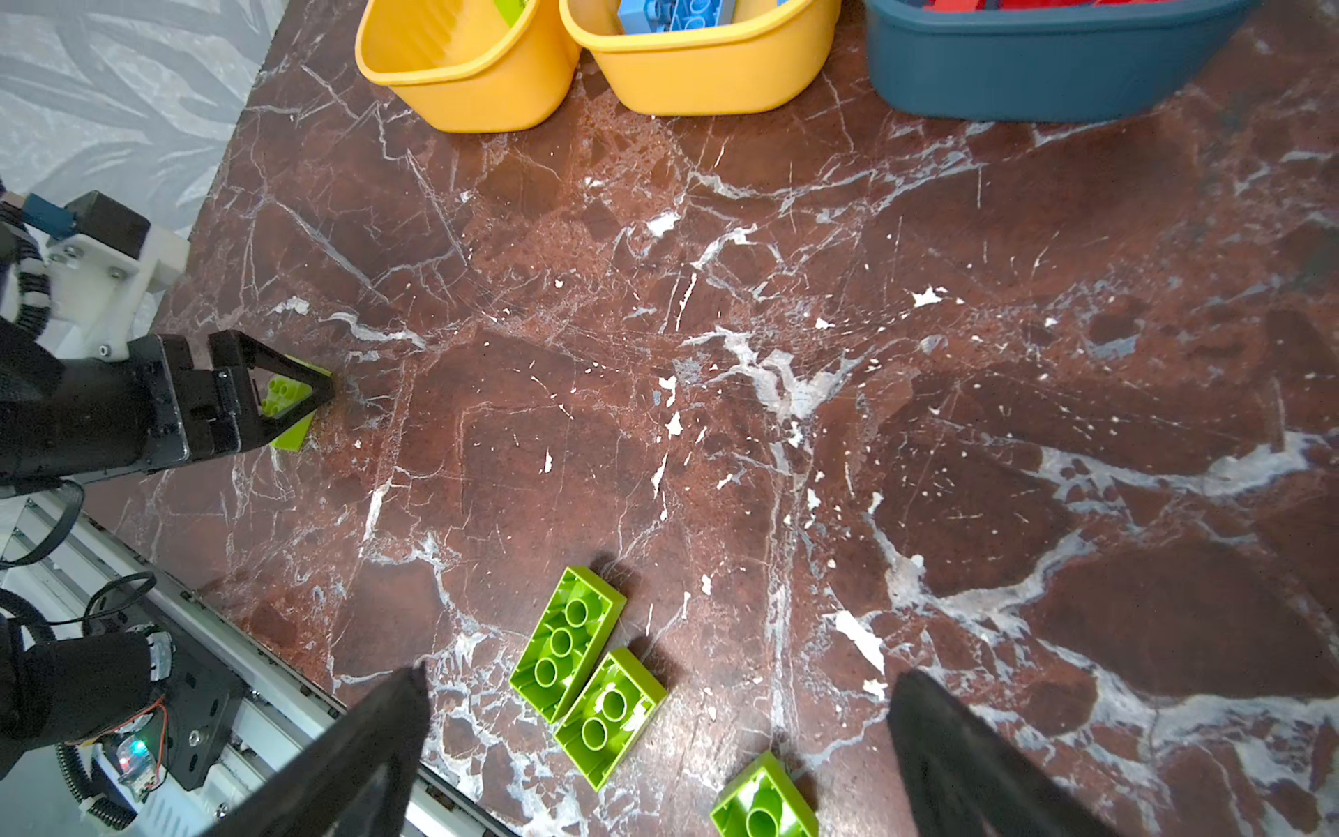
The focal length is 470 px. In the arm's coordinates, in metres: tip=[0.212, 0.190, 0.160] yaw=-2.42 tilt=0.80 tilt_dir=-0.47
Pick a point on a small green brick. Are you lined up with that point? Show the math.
Small green brick: at (574, 629)
Going straight down, the gripper lands at: (758, 612)
Gap right in the image ≈ -0.092 m
Gap up in the image ≈ -0.009 m
Image right, in the arm's axes = (cos(yaw), sin(yaw)) = (cos(-2.42), sin(-2.42)) = (-0.751, -0.661)
Image up, in the arm's axes = (-sin(yaw), cos(yaw)) = (0.661, -0.751)
Move = gap right × image right + gap up × image up = -0.092 × (-0.751, -0.661) + (-0.009) × (0.661, -0.751) = (0.063, 0.068) m
New position = tip + move = (0.212, 0.190) + (0.063, 0.068) = (0.275, 0.258) m
Distance to move = √(0.063² + 0.068²) = 0.093 m
Lined up (within 0.02 m)? 0.093 ≥ 0.02, so no
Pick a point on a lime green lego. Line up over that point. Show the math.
Lime green lego: at (621, 699)
Going straight down, the gripper lands at: (758, 612)
Gap right in the image ≈ -0.067 m
Gap up in the image ≈ -0.038 m
Image right, in the arm's axes = (cos(yaw), sin(yaw)) = (cos(-2.42), sin(-2.42)) = (-0.751, -0.661)
Image up, in the arm's axes = (-sin(yaw), cos(yaw)) = (0.661, -0.751)
Move = gap right × image right + gap up × image up = -0.067 × (-0.751, -0.661) + (-0.038) × (0.661, -0.751) = (0.025, 0.073) m
New position = tip + move = (0.212, 0.190) + (0.025, 0.073) = (0.237, 0.263) m
Distance to move = √(0.025² + 0.073²) = 0.077 m
Already lined up (within 0.02 m)? 0.077 ≥ 0.02, so no
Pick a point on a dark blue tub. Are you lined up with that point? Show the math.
Dark blue tub: at (1090, 62)
Going straight down, the gripper lands at: (758, 612)
Gap right in the image ≈ 0.155 m
Gap up in the image ≈ 0.205 m
Image right, in the arm's axes = (cos(yaw), sin(yaw)) = (cos(-2.42), sin(-2.42)) = (-0.751, -0.661)
Image up, in the arm's axes = (-sin(yaw), cos(yaw)) = (0.661, -0.751)
Move = gap right × image right + gap up × image up = 0.155 × (-0.751, -0.661) + 0.205 × (0.661, -0.751) = (0.019, -0.256) m
New position = tip + move = (0.212, 0.190) + (0.019, -0.256) = (0.231, -0.066) m
Distance to move = √(0.019² + (-0.256)²) = 0.257 m
Lined up (within 0.02 m)? 0.257 ≥ 0.02, so no
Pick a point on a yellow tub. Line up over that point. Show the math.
Yellow tub: at (481, 74)
Going straight down, the gripper lands at: (758, 612)
Gap right in the image ≈ -0.145 m
Gap up in the image ≈ 0.306 m
Image right, in the arm's axes = (cos(yaw), sin(yaw)) = (cos(-2.42), sin(-2.42)) = (-0.751, -0.661)
Image up, in the arm's axes = (-sin(yaw), cos(yaw)) = (0.661, -0.751)
Move = gap right × image right + gap up × image up = -0.145 × (-0.751, -0.661) + 0.306 × (0.661, -0.751) = (0.311, -0.134) m
New position = tip + move = (0.212, 0.190) + (0.311, -0.134) = (0.523, 0.056) m
Distance to move = √(0.311² + (-0.134)²) = 0.339 m
Already lined up (within 0.02 m)? 0.339 ≥ 0.02, so no
